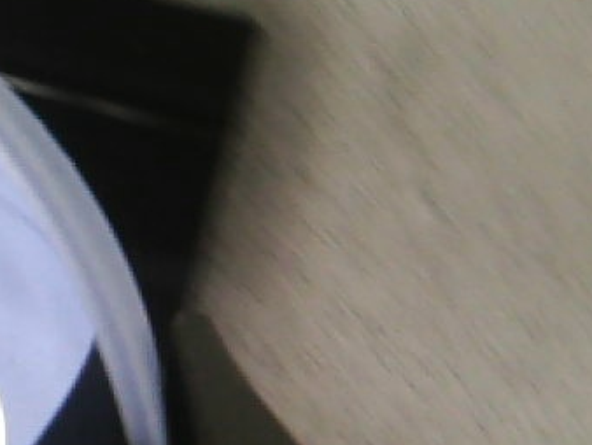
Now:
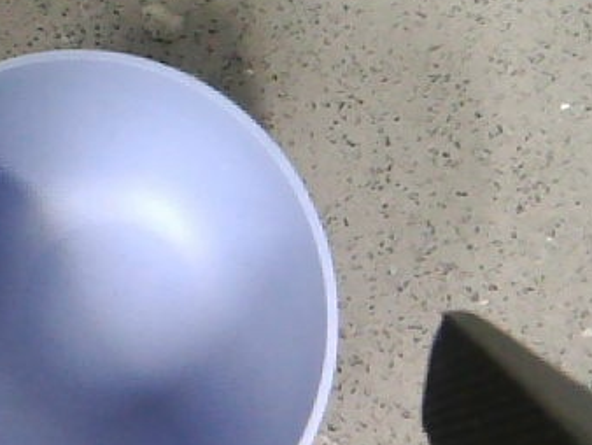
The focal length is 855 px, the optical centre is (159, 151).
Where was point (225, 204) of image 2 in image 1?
out of view
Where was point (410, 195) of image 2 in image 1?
out of view
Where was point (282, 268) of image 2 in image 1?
out of view
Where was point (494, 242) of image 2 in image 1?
out of view
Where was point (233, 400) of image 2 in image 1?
out of view
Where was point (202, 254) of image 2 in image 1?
out of view
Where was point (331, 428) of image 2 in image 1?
out of view
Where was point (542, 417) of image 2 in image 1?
on the gripper
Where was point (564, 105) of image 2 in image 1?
out of view
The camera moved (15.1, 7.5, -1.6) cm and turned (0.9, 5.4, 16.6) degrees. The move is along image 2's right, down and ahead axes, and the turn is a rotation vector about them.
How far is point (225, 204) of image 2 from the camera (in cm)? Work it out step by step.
Same point in image 1: out of view, so can't triangulate
Depth ≈ 27.8 cm
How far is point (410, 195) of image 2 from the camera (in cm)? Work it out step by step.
Same point in image 1: out of view, so can't triangulate
Depth ≈ 30.2 cm
